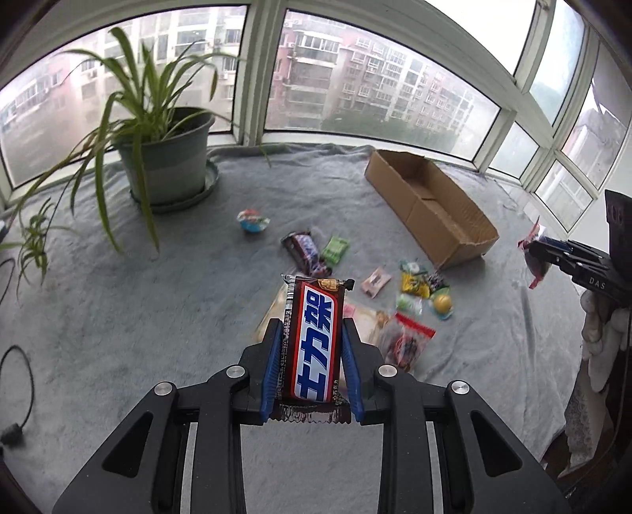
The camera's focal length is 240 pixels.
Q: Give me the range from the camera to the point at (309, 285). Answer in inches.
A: 4.6
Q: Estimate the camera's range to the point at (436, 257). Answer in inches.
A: 13.4
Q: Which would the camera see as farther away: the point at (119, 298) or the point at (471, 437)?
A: point at (119, 298)
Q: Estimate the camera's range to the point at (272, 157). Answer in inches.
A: 17.4
